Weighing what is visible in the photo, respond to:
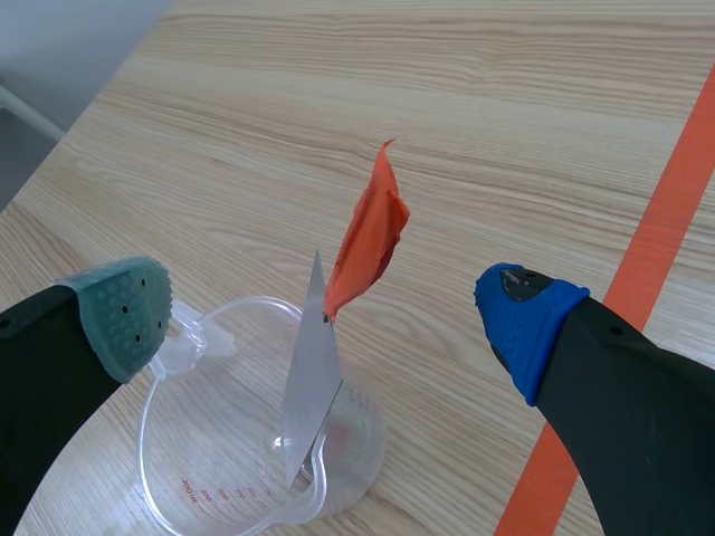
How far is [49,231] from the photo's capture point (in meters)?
0.48

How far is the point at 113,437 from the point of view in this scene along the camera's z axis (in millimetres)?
312

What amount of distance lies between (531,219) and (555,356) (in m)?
0.18

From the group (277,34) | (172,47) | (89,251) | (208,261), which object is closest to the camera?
(208,261)

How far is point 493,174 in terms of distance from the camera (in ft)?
0.92

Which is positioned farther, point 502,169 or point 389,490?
point 502,169

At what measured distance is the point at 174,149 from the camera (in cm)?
44.9

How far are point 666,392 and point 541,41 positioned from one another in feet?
1.03

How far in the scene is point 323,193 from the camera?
33.3cm

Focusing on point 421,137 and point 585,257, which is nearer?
point 585,257

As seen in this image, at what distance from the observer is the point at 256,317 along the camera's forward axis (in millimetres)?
198

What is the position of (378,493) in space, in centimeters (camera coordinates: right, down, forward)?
(0.7, 11.7, 22.3)

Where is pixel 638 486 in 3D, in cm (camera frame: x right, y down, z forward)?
(4.6, 3.7, 7.3)

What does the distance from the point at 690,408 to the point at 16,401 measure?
0.11 m

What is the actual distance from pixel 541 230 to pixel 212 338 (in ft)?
0.61

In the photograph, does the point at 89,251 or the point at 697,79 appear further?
the point at 89,251

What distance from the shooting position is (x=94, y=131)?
55.0 cm

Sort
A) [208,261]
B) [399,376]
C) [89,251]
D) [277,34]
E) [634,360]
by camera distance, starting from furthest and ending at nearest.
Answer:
[277,34]
[89,251]
[208,261]
[399,376]
[634,360]

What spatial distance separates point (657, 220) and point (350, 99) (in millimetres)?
248

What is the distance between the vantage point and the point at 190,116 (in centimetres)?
46.5

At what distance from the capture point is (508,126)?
0.954 ft

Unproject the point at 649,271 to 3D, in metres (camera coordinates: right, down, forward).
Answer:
(0.143, 0.003, 0.216)

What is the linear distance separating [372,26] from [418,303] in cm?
28.4
